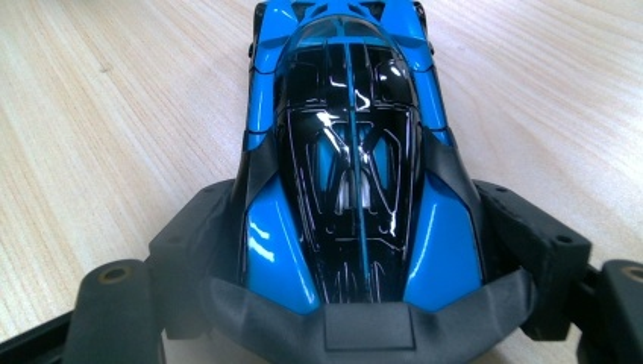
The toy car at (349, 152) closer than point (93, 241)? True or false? True.
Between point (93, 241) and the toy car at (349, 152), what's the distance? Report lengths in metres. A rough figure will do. 0.09 m.
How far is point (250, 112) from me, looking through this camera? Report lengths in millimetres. 104 mm.
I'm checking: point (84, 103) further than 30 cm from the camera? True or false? False.
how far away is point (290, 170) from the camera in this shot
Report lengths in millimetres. 86 mm.
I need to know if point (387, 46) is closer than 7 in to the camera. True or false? True.
